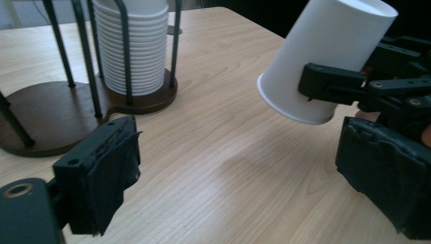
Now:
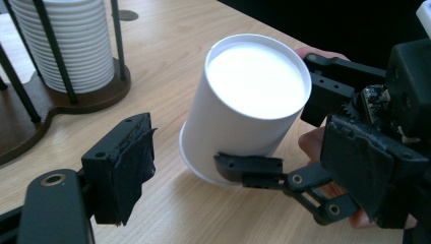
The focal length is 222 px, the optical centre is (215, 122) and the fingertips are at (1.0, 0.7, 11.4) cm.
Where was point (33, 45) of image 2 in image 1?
[105, 51]
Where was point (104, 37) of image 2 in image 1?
[163, 47]
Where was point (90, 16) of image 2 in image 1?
[158, 29]
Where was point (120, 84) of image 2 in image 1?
[169, 91]
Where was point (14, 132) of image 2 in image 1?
[81, 126]
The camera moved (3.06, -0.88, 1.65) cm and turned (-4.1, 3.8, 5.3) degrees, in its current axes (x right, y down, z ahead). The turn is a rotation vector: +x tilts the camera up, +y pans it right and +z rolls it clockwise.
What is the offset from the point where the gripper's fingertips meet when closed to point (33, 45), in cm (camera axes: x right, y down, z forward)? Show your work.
In image 1: (105, 51)
Lens distortion: small
Without the rotation = (105, 51) rotated by (4.1, -3.8, -5.3) degrees = (76, 42)
Disparity in x = 76 - 33 = 43 px
Pixels from centre = 76 - 215 = -139 px
Depth = (focal length · move right - pixels from centre · move ahead) / disparity = (222 · 3.06 - (-139) · 1.65) / 43 = (679.32 - (-229.35)) / 43 = 908.67 / 43 = 21.1 cm
Right of the camera ≈ -17.6 cm
Down from the camera ≈ -7.4 cm
Offset = (right, down, depth) - fingertips = (-17.6, -7.4, 21.1) - (1.0, 0.7, 11.4) = (-18.6, -8.1, 9.7) cm
Between the fingers? no
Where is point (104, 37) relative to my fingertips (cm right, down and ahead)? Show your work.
In image 1: (163, 47)
Lens distortion: small
Without the rotation = (163, 47) rotated by (4.1, -3.8, -5.3) degrees = (138, 33)
Disparity in x = 138 - 104 = 34 px
Pixels from centre = 138 - 215 = -77 px
Depth = (focal length · move right - pixels from centre · move ahead) / disparity = (222 · 3.06 - (-77) · 1.65) / 34 = (679.32 - (-127.05)) / 34 = 806.37 / 34 = 23.7 cm
Right of the camera ≈ -12.0 cm
Down from the camera ≈ -9.2 cm
Offset = (right, down, depth) - fingertips = (-12.0, -9.2, 23.7) - (1.0, 0.7, 11.4) = (-13.0, -9.9, 12.3) cm
Between the fingers? no
